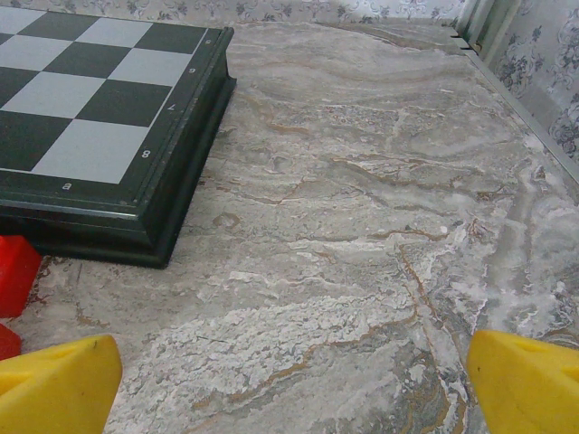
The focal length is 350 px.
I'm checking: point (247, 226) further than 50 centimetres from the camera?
no
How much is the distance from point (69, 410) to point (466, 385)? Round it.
15 centimetres
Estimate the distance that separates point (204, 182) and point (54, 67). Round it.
11 centimetres
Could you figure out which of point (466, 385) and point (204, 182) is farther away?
point (204, 182)
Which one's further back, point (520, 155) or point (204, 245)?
point (520, 155)
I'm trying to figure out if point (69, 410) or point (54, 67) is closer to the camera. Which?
point (69, 410)
